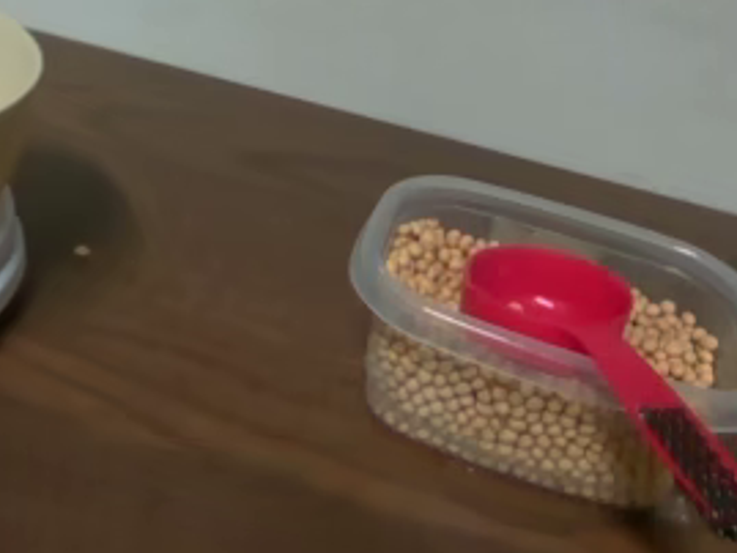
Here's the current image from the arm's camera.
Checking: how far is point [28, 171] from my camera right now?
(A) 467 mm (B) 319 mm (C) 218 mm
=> A
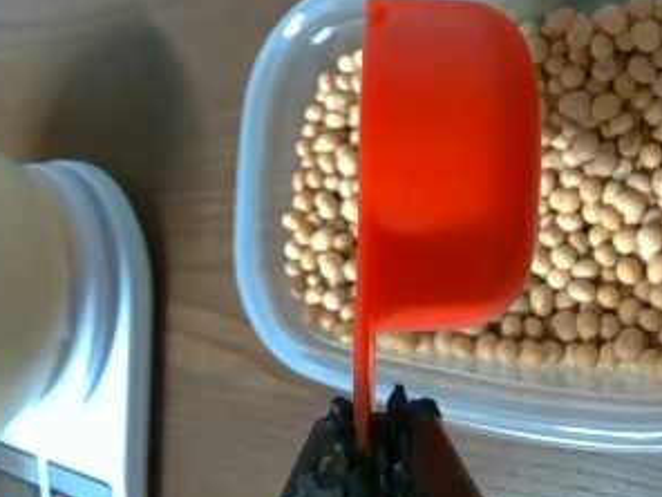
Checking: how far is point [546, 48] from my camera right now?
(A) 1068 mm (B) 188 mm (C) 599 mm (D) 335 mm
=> B
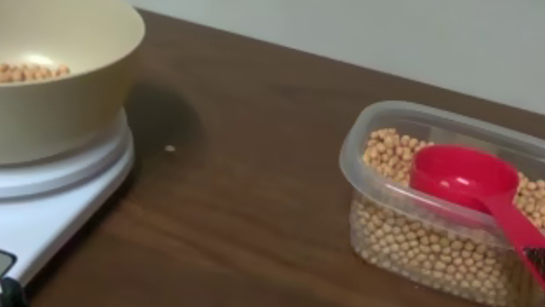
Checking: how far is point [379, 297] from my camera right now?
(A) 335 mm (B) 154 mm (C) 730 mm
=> A
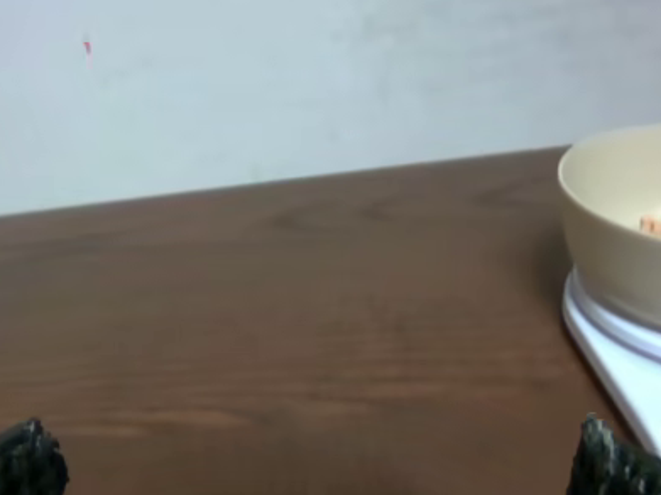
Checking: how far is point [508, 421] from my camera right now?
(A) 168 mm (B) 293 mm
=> B
